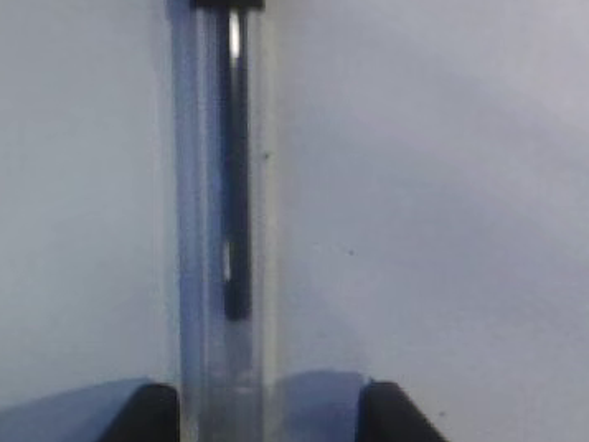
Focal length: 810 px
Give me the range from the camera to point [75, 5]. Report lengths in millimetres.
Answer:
108 mm from the camera.
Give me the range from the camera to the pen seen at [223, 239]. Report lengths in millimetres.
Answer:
109 mm from the camera.
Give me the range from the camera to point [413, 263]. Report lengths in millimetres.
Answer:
117 mm from the camera.
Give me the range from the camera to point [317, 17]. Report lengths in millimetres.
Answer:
112 mm from the camera.
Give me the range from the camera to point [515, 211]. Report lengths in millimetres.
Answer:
118 mm from the camera.
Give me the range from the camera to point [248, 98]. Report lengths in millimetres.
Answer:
108 mm from the camera.
